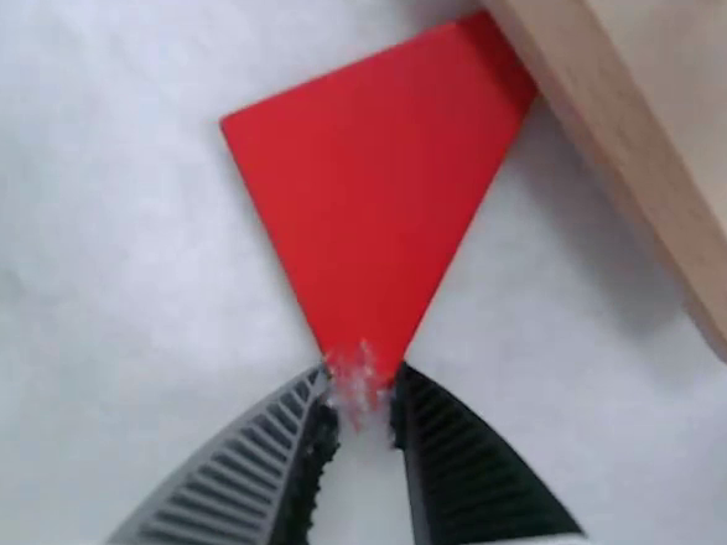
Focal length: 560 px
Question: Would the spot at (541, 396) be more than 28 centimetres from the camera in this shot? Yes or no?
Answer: No

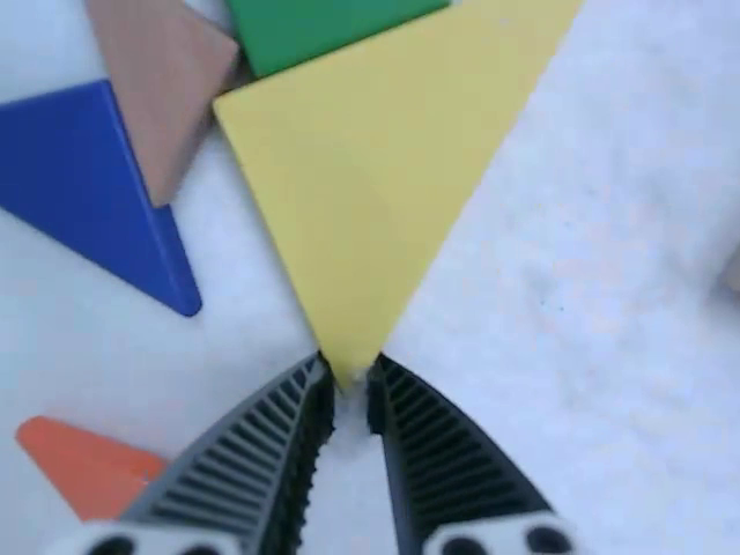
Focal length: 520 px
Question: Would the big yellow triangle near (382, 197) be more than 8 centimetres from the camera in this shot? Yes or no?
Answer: Yes

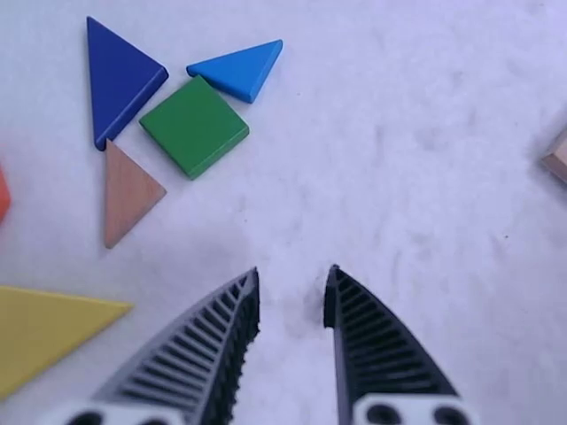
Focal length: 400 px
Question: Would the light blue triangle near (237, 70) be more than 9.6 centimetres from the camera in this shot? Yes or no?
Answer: Yes

